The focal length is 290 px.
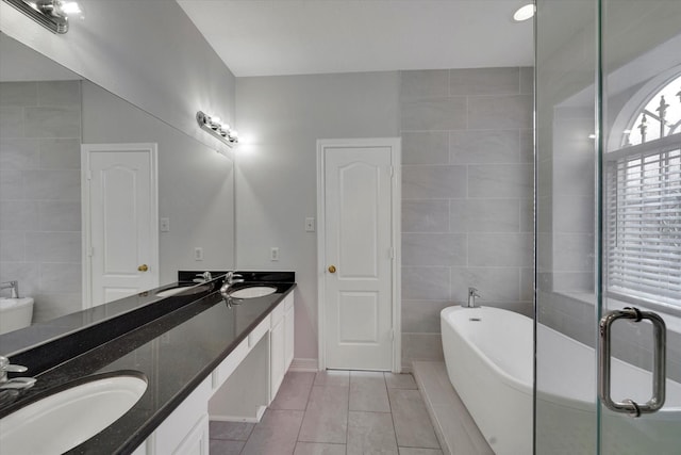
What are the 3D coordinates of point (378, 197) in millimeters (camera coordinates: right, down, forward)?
(352, -277, 2664)

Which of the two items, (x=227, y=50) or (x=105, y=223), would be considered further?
(x=227, y=50)

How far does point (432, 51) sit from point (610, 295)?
2295 millimetres

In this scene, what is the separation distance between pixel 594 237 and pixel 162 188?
6.39 ft

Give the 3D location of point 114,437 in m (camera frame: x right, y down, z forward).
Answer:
(-0.53, 0.49, 0.67)

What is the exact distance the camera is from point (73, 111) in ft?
3.61

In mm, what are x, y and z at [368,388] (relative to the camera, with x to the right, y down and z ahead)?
(237, 1349, 2402)

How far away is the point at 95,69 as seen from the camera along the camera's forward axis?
4.05 ft

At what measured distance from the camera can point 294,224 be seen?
2.71 meters

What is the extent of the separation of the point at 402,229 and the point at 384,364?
1269 mm

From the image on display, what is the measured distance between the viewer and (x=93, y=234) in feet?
3.92

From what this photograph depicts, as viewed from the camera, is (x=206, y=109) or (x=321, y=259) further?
(x=321, y=259)

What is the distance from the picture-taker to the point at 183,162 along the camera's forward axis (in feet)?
6.37

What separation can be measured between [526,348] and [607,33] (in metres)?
2.29

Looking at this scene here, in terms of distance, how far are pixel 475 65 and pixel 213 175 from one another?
2.49 meters

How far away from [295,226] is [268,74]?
1.44m

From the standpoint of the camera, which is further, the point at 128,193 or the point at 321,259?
the point at 321,259

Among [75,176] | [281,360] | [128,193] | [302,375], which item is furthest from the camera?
[302,375]

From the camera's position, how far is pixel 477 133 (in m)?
2.62

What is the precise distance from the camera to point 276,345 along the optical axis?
207cm

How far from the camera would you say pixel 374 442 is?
179 cm

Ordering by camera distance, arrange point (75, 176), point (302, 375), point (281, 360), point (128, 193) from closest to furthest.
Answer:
point (75, 176)
point (128, 193)
point (281, 360)
point (302, 375)

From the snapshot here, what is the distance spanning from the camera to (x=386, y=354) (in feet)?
8.74
